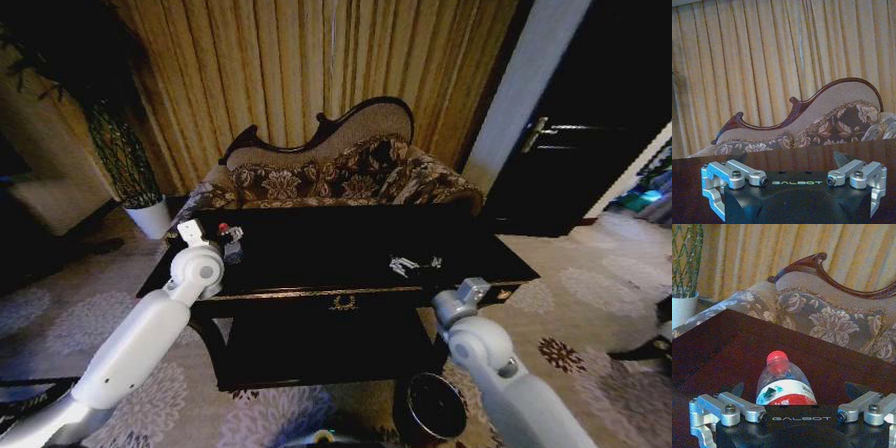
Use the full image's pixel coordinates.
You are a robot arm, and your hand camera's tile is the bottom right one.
Is the spot at pixel column 726, row 288 more remote from the camera than the spot at pixel column 871, row 336?
a) Yes
b) No
a) Yes

Depth estimate for the spot at pixel column 696, row 369, please.
a) 1.0 feet
b) 0.5 feet
c) 3.9 feet
d) 2.0 feet
a) 1.0 feet

From the camera, how far is the spot at pixel column 735, row 298?
a) 0.7 feet
b) 3.9 feet
c) 2.2 feet
d) 1.2 feet
b) 3.9 feet

Say how far the spot at pixel column 783, row 373 is from the spot at pixel column 871, row 336.
a) 6.3 feet
b) 14.9 feet
c) 4.1 feet
d) 9.7 feet
c) 4.1 feet

What distance separates the spot at pixel column 735, row 298 from the spot at pixel column 696, row 369?
a) 1.7 feet
b) 3.0 feet
b) 3.0 feet

In three-dimensional space, how far apart are the spot at pixel column 802, row 315 and the spot at pixel column 701, row 266?
a) 1.7 feet
b) 2.9 feet
c) 4.9 feet
d) 8.5 feet
c) 4.9 feet

Which lies at a shorter distance from the camera: the spot at pixel column 701, row 266 or the spot at pixel column 783, row 373?
a) the spot at pixel column 783, row 373
b) the spot at pixel column 701, row 266
a) the spot at pixel column 783, row 373

Estimate how far from the lens the spot at pixel column 802, row 315 is.
a) 0.5 feet
b) 4.5 feet
c) 2.1 feet
d) 1.0 feet
b) 4.5 feet

